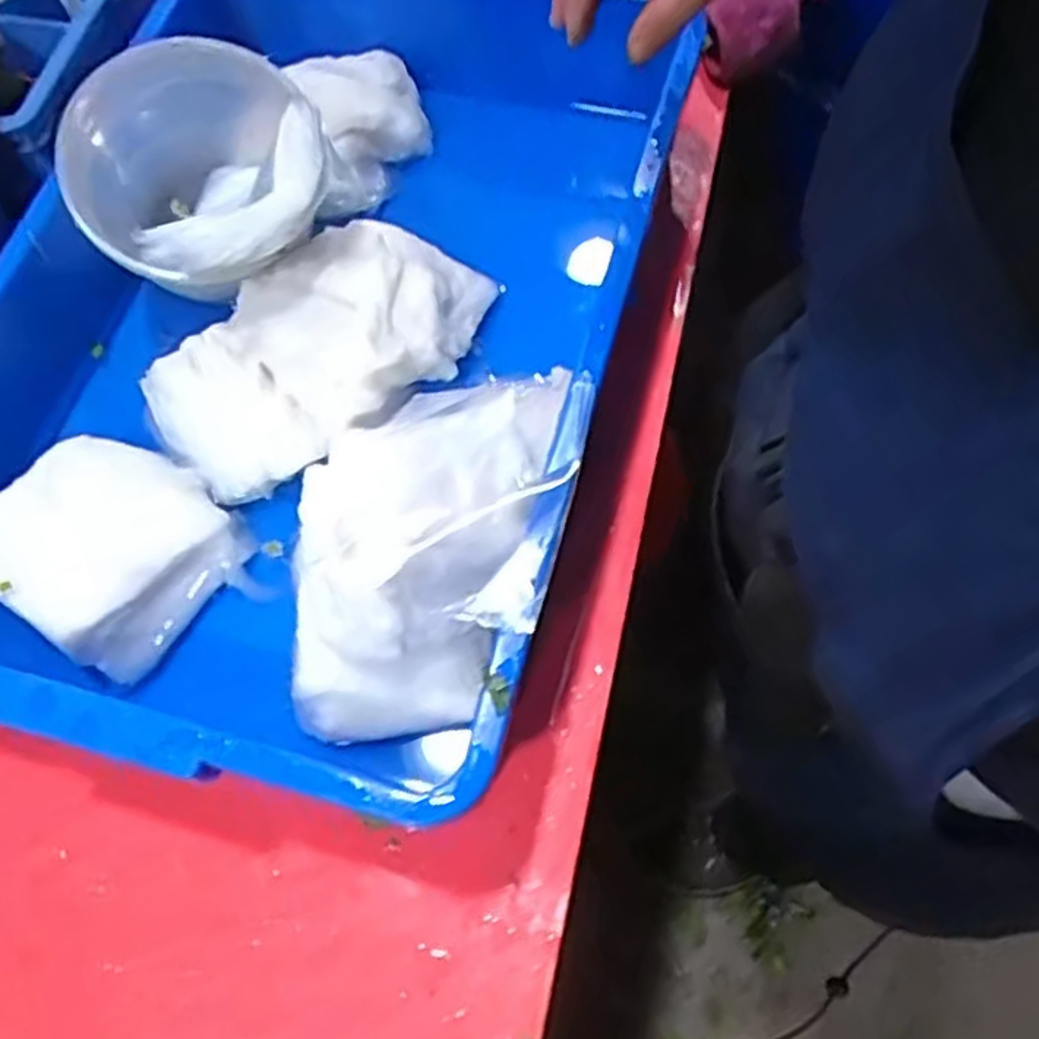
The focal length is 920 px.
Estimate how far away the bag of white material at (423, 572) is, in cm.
53.8
